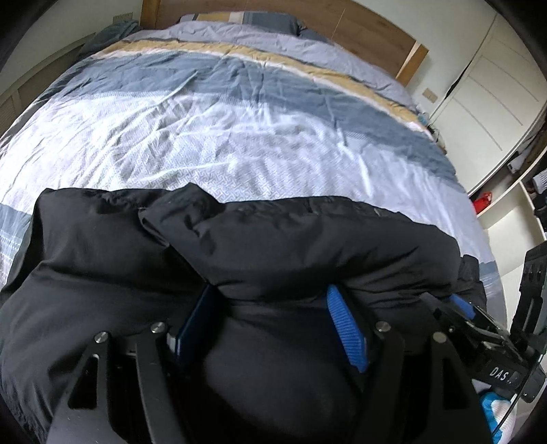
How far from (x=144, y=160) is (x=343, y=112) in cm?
50.8

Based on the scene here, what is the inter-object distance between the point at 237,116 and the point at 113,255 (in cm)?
31.9

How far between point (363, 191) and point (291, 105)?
0.258m

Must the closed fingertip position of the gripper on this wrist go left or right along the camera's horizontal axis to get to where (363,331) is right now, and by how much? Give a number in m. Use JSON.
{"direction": "right", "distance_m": 0.037}

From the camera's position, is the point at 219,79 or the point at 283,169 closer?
the point at 283,169

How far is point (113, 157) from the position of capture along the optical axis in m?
0.222

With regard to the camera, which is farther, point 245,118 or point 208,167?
point 245,118

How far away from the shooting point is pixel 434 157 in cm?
61.7

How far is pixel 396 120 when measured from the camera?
2.181 ft

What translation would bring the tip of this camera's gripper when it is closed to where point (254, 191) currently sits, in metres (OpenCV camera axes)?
(-0.021, -0.085, 0.132)

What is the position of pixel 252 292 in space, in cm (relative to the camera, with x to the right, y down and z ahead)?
(-1.2, 3.7, 12.2)

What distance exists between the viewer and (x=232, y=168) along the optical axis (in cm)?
27.1

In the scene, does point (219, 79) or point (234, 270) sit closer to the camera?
point (234, 270)

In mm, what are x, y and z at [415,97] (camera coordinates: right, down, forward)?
(1187, -1103, 1165)

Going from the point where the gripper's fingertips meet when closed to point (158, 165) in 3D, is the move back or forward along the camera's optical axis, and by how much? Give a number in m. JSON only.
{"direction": "forward", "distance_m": 0.107}

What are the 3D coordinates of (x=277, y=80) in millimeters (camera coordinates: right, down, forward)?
(16, -420, 478)

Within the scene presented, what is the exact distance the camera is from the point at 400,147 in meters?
0.506

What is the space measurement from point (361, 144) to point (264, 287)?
0.427 m

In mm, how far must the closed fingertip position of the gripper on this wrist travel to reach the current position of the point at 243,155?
217

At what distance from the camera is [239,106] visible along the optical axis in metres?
0.353

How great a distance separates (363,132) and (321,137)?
17.9cm

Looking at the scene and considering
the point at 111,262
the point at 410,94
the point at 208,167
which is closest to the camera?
the point at 111,262

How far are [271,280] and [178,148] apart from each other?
241mm

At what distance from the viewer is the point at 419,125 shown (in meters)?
0.750

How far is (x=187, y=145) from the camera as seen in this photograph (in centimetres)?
26.7

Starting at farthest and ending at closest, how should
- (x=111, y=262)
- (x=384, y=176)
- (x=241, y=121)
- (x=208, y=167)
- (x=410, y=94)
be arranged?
(x=410, y=94) → (x=384, y=176) → (x=241, y=121) → (x=208, y=167) → (x=111, y=262)

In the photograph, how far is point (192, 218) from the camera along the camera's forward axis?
0.136m
